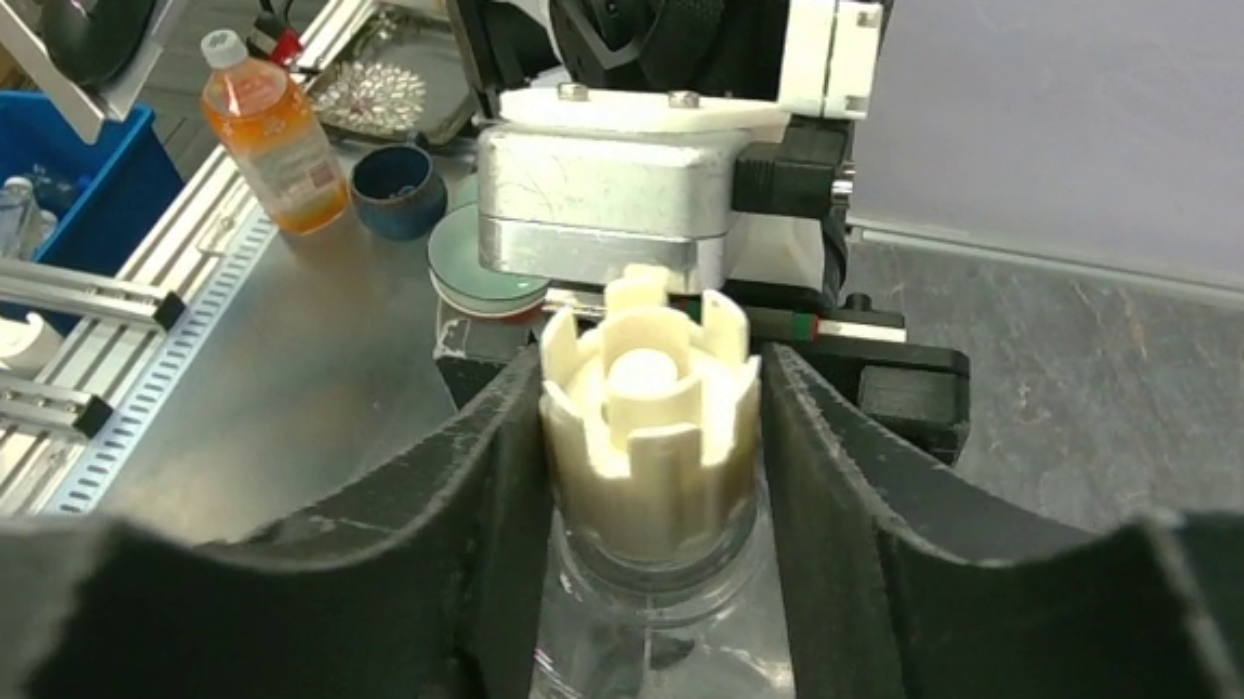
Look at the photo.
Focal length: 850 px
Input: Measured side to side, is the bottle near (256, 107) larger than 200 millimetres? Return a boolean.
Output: False
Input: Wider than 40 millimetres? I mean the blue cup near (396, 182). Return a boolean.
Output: True
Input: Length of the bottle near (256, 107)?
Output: 196 millimetres
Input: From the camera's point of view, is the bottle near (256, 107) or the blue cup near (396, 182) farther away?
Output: The blue cup
